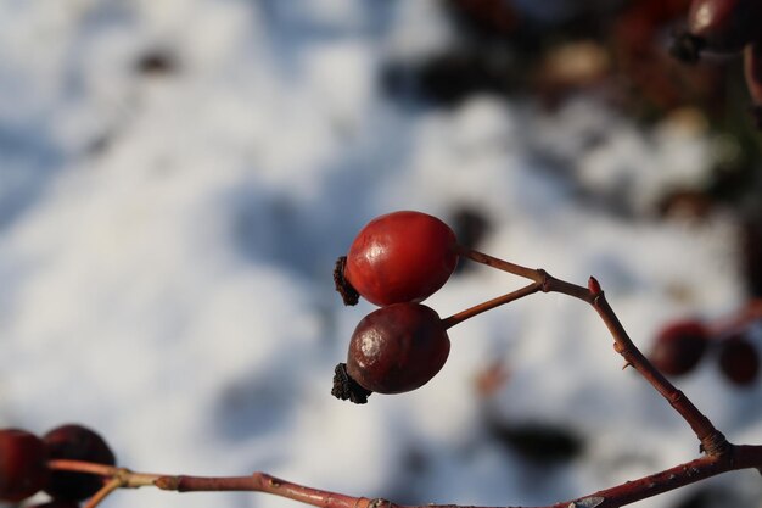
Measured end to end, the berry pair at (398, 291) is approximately 2.6 centimetres.
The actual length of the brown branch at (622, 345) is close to 4.5 centimetres.
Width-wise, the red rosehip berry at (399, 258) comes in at 1.3 centimetres.
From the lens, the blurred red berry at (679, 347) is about 26.4 centimetres away.
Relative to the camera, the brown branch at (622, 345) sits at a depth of 18.6 centimetres.
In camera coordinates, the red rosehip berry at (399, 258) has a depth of 19.2 centimetres.
